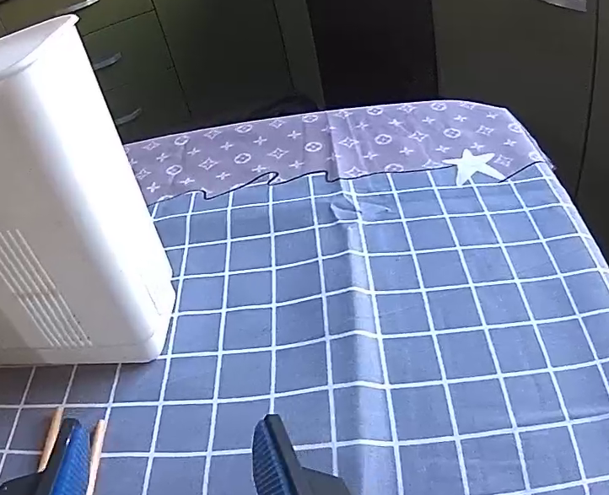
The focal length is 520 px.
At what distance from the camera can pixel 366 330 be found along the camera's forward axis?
9.54 inches

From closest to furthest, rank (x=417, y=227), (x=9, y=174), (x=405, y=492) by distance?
(x=9, y=174), (x=405, y=492), (x=417, y=227)

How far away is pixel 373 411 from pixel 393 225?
122 millimetres

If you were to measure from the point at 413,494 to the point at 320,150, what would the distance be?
24.8cm

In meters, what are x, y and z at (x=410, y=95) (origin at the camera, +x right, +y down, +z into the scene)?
(0.264, -0.358, 1.190)

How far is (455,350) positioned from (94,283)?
0.534 ft

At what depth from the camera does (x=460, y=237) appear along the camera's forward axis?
286 mm

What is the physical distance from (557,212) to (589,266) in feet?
0.148

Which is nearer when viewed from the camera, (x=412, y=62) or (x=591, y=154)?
(x=591, y=154)

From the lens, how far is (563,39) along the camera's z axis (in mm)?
662

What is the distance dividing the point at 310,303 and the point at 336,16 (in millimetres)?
1273

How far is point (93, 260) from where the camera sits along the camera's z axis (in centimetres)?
19.2

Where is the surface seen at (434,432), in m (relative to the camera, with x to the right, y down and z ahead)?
(0.057, 0.073, 0.201)

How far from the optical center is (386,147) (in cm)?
36.1

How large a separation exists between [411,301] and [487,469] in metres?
0.094

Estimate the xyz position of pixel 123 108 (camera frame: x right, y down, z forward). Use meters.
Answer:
(-0.606, -0.499, 1.694)

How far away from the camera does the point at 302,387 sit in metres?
0.223

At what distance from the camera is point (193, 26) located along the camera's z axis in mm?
1633

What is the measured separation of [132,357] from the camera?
238 millimetres

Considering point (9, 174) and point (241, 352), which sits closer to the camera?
point (9, 174)

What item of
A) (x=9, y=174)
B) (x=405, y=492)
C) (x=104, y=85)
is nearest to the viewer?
(x=9, y=174)

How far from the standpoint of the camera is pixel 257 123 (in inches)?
16.14

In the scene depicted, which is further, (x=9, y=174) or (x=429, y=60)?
(x=429, y=60)
